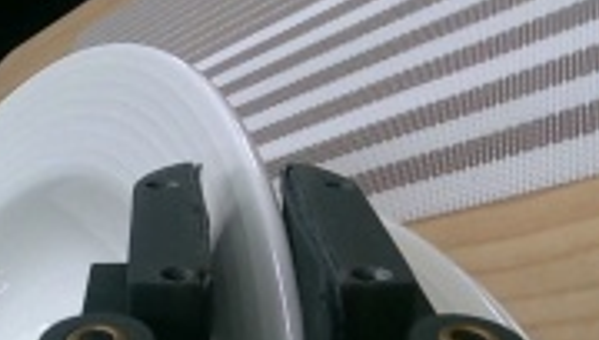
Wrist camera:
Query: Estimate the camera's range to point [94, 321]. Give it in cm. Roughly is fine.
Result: About 7 centimetres from the camera.
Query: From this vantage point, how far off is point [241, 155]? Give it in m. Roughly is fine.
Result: About 0.12 metres from the camera.
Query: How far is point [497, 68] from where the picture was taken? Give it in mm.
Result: 241 millimetres or so.
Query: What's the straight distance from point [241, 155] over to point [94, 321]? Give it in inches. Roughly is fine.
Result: My estimate is 2 inches.
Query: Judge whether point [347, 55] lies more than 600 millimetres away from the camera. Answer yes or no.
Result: no
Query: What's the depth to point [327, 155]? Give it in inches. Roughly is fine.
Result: It's about 10 inches away.
